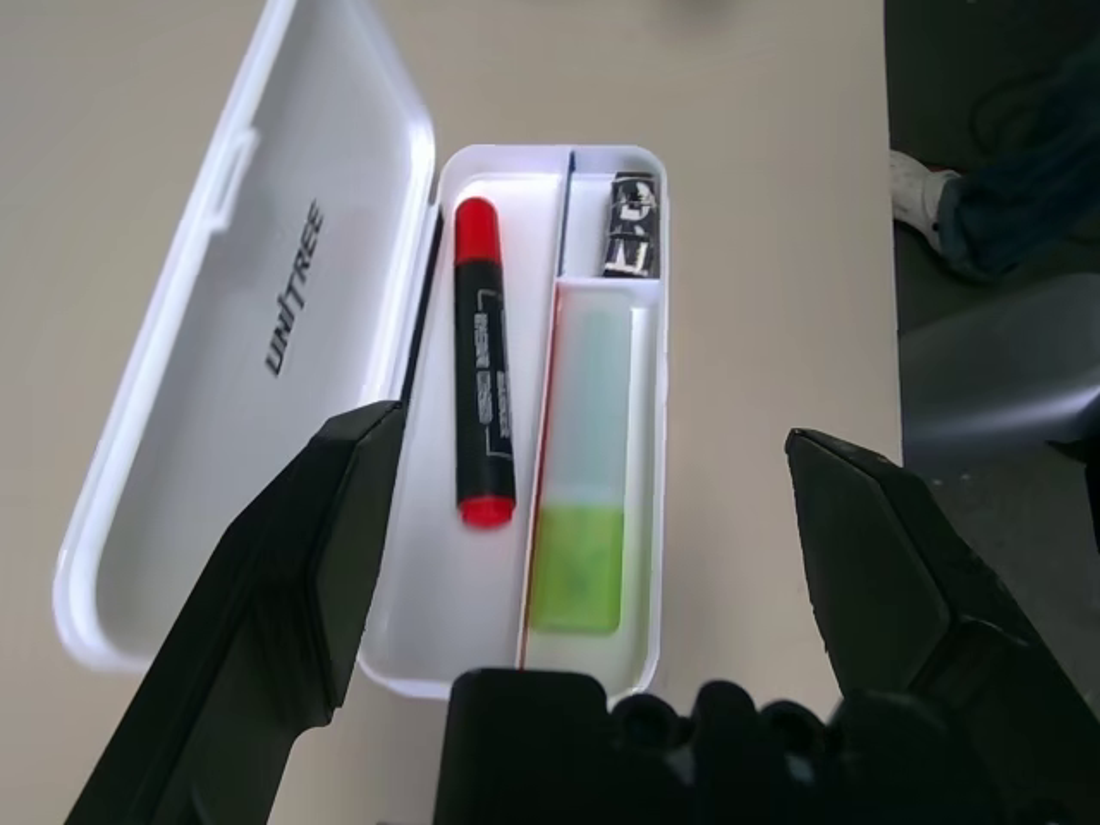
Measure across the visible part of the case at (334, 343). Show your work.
True span ≈ 15.0 cm
Edges: (141, 327), (665, 372)
Span in the image = sqrt((665 - 141)^2 + (372 - 327)^2) = 526 px
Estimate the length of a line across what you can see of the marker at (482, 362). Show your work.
True span ≈ 1.6 cm
Edges: (456, 364), (506, 362)
Span in the image = sqrt((506 - 456)^2 + (364 - 362)^2) = 50 px
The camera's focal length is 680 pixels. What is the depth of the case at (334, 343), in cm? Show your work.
Depth = focal length * true span / span in the image = 680 * 15.0 / 526 = 19.4 cm
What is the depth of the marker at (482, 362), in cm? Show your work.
Depth = focal length * true span / span in the image = 680 * 1.6 / 50 = 21.8 cm
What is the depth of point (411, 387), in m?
0.228
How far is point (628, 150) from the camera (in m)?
0.255
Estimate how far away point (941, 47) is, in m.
1.285
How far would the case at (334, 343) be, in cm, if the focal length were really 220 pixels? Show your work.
Depth = focal length * true span / span in the image = 220 * 15.0 / 526 = 6.3 cm
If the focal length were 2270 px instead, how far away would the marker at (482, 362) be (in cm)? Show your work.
Depth = focal length * true span / span in the image = 2270 * 1.6 / 50 = 72.6 cm
